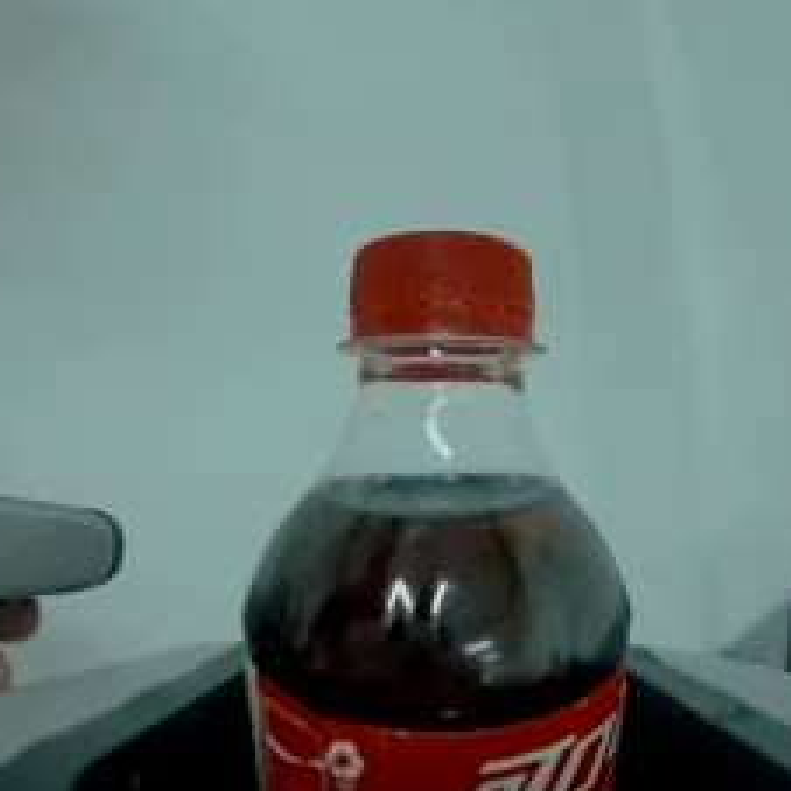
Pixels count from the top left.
### Find the real distance, not the image one, between the bottle at (435, 607) and the red cap at (421, 281).
About 4.2cm

### How far from the camera would you say the red cap is?
About 7.1cm

### Measure longest side of the red cap.
About 2.5cm

